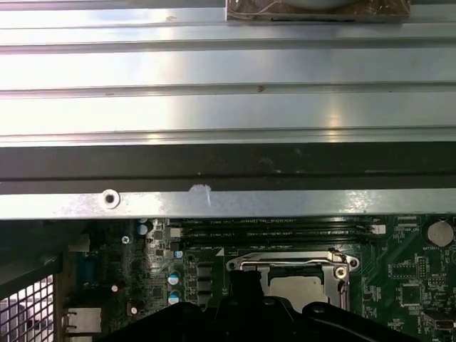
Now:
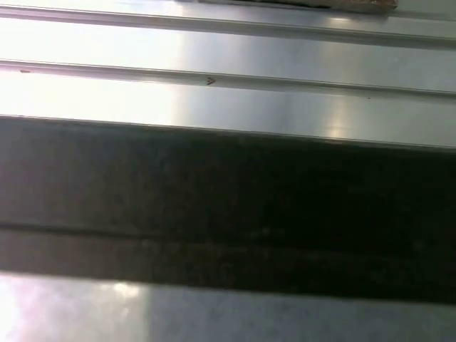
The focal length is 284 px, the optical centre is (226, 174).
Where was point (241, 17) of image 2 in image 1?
[282, 35]
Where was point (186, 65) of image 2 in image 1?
[240, 78]
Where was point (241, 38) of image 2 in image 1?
[283, 52]
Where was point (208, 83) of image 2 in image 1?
[259, 90]
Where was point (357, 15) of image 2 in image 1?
[377, 25]
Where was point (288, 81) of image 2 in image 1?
[325, 84]
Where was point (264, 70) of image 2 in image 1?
[305, 77]
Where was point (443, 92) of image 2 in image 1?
[452, 83]
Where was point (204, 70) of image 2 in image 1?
[257, 81]
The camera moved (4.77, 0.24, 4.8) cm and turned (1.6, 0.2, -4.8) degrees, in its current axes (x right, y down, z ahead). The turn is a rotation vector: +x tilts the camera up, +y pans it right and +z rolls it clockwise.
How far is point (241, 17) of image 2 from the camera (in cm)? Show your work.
Match in image 1: (282, 35)
Lens distortion: small
Without the rotation = (282, 35) rotated by (-1.6, -0.2, 4.8) degrees = (291, 50)
Shift in x = 291 − 241 = 50 px
Pixels from centre = 291 − 226 = 65 px
Depth = (focal length × move right − pixels from centre × move ahead) ÷ shift = (284 × 4.77 − 65 × 4.8) ÷ 50 = (1354.68 − 312) ÷ 50 = 1042.68 ÷ 50 = 20.9 cm
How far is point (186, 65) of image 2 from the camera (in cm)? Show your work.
Match in image 1: (240, 78)
Lens distortion: small
Without the rotation = (240, 78) rotated by (-1.6, -0.2, 4.8) degrees = (246, 88)
Shift in x = 246 − 186 = 60 px
Pixels from centre = 246 − 226 = 20 px
Depth = (focal length × move right − pixels from centre × move ahead) ÷ shift = (284 × 4.77 − 20 × 4.8) ÷ 60 = (1354.68 − 96) ÷ 60 = 1258.68 ÷ 60 = 21.0 cm
